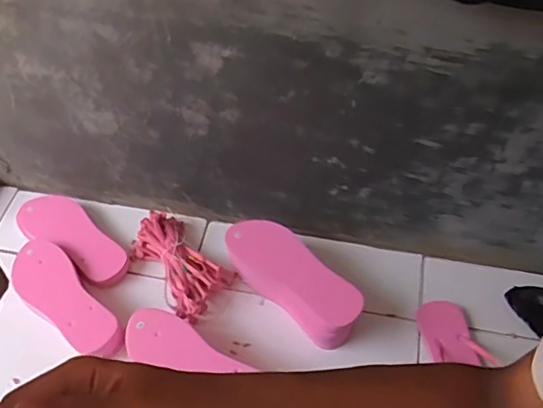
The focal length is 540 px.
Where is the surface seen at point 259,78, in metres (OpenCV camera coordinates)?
(-0.017, -0.170, 0.727)

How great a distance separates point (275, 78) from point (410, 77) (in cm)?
17.6

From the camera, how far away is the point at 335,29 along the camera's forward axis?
0.638 meters

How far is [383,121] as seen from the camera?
732 millimetres

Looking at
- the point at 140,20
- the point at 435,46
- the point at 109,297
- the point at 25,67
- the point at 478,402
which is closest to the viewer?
the point at 478,402

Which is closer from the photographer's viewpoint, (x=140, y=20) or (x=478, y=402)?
(x=478, y=402)

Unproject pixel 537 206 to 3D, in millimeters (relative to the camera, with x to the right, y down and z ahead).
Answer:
(387, 4, 781)

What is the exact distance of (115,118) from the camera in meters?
0.848

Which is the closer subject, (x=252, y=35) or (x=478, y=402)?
(x=478, y=402)

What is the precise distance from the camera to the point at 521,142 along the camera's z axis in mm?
700

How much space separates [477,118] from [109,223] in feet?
2.198

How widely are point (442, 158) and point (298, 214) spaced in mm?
273

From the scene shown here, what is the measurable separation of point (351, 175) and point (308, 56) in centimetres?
22.1

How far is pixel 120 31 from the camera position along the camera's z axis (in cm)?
71.9

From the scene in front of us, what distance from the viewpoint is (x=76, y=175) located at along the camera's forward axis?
3.270 ft

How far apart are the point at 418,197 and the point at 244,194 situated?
0.288 meters

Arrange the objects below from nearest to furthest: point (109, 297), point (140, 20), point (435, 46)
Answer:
point (435, 46) < point (140, 20) < point (109, 297)

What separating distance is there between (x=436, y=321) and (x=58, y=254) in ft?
2.048

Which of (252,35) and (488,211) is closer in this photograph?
(252,35)

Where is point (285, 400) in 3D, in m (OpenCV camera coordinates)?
(0.009, 0.128, 0.350)

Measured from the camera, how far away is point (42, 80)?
81.7cm

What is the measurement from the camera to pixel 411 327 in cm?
85.3

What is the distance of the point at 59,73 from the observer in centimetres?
80.1
